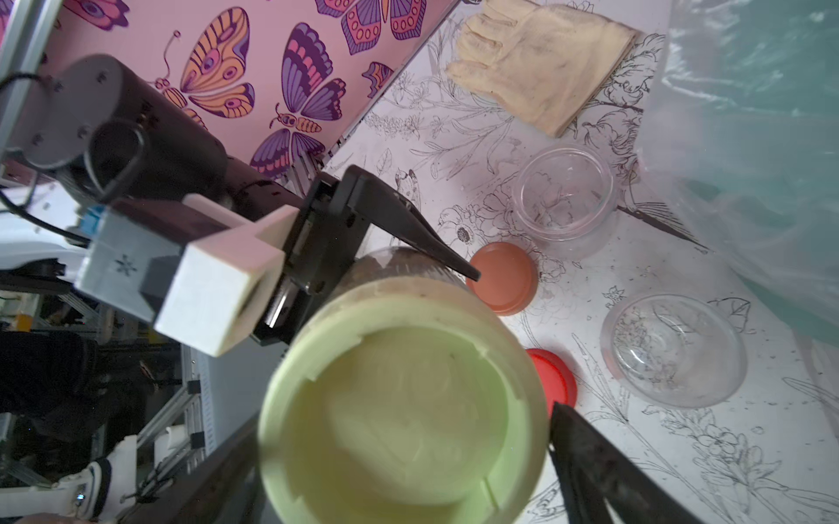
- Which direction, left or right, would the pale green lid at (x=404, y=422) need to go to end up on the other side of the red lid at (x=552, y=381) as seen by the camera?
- Right.
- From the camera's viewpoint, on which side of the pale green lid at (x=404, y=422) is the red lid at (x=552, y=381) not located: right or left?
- Left.
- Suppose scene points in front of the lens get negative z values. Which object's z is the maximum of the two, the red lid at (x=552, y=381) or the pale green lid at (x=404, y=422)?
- The pale green lid.
